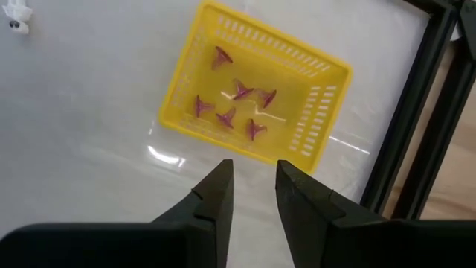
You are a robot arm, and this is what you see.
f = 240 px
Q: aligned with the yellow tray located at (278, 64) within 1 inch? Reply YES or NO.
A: NO
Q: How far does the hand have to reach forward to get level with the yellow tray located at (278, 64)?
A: Around 18.0 centimeters to go.
